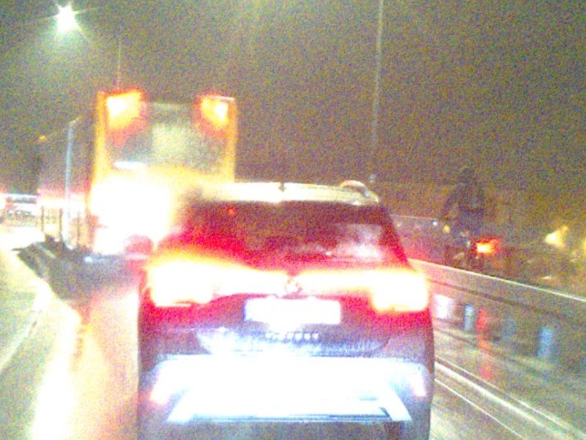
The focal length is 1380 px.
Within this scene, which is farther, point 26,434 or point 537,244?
point 537,244

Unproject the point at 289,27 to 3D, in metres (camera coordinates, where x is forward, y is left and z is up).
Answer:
(7.09, 0.02, 0.94)

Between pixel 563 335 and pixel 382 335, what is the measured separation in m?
5.62

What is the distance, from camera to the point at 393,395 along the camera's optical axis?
707 centimetres

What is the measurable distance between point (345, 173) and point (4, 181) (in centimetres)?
5108

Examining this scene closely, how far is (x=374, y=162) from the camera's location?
23.5 ft

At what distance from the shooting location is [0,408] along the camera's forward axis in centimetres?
948

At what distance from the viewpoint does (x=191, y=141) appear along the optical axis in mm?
23080

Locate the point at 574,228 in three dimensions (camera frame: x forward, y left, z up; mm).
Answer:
(19498, -3961, -116)

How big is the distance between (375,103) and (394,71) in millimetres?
198

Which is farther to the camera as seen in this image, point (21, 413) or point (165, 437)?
point (21, 413)

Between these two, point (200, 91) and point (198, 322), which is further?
point (200, 91)

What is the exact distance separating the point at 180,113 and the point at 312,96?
16.2 meters

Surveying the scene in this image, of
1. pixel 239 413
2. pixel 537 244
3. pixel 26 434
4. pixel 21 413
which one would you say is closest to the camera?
pixel 239 413

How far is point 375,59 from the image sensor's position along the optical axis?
280 inches

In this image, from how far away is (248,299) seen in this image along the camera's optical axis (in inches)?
276

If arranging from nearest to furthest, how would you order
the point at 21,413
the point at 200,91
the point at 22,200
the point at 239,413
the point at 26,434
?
1. the point at 239,413
2. the point at 26,434
3. the point at 21,413
4. the point at 200,91
5. the point at 22,200

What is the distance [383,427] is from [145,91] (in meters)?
16.4

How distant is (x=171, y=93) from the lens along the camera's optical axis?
23.0m

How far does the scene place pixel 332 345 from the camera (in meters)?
7.02

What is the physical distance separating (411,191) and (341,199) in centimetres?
37

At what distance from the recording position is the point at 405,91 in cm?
701

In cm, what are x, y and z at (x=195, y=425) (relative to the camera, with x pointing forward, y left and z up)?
(696, 49, -98)
